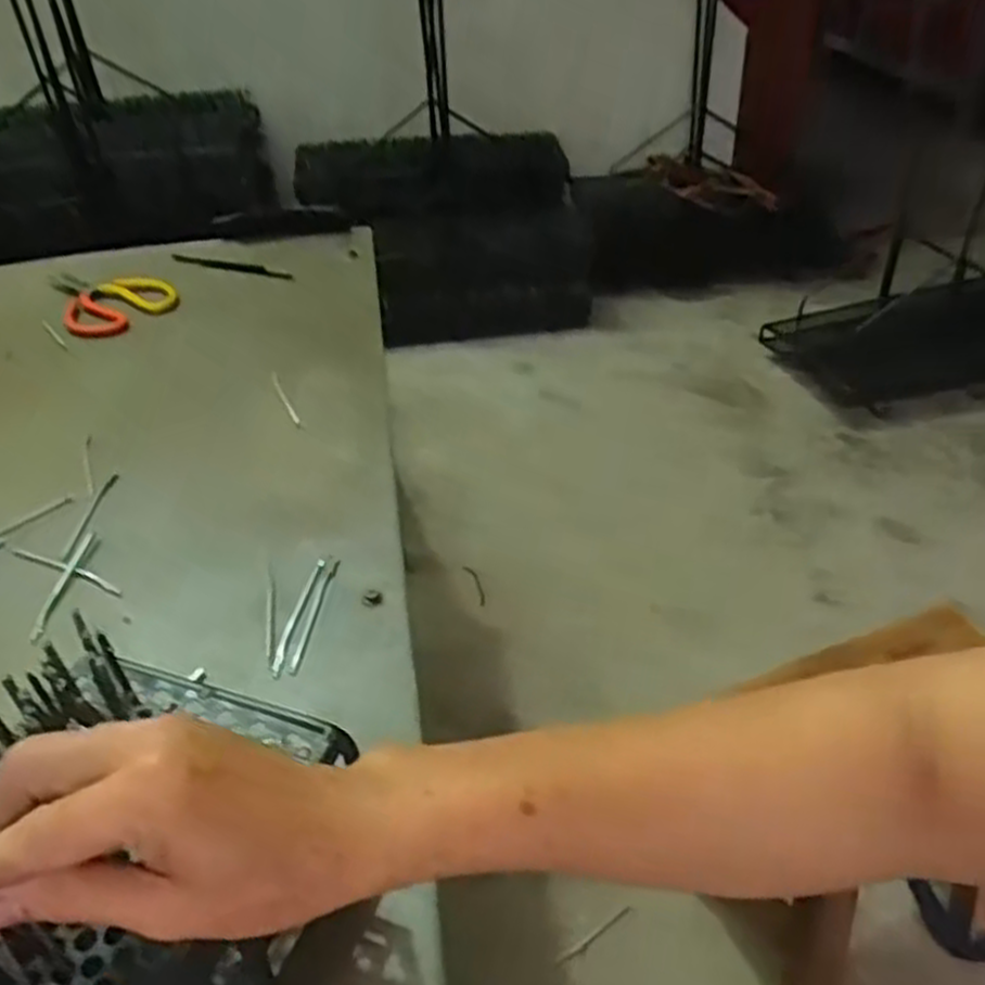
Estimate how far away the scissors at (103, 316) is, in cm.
97.0
